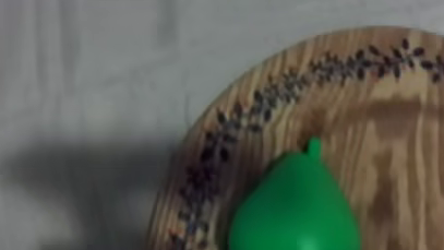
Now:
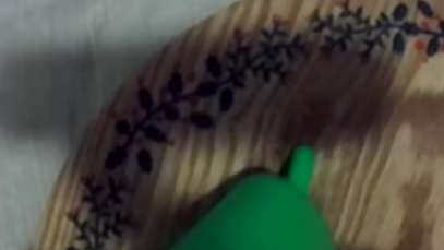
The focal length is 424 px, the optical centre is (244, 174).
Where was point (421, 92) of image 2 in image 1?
[377, 100]
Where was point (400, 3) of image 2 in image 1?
[359, 49]
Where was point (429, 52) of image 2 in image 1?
[379, 76]
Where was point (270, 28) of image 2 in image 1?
[287, 73]
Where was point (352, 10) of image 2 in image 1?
[332, 57]
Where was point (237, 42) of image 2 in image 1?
[269, 82]
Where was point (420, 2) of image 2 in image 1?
[371, 47]
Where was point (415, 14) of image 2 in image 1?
[368, 54]
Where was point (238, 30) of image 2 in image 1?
[269, 75]
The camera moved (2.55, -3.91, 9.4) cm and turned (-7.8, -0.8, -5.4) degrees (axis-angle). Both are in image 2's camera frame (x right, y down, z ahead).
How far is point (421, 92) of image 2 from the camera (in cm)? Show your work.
Same point in image 1: (377, 100)
Lens distortion: too large to triangulate
Estimated depth ≈ 13.6 cm
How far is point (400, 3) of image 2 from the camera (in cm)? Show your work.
Same point in image 1: (359, 49)
Lens distortion: too large to triangulate
Estimated depth ≈ 13.3 cm
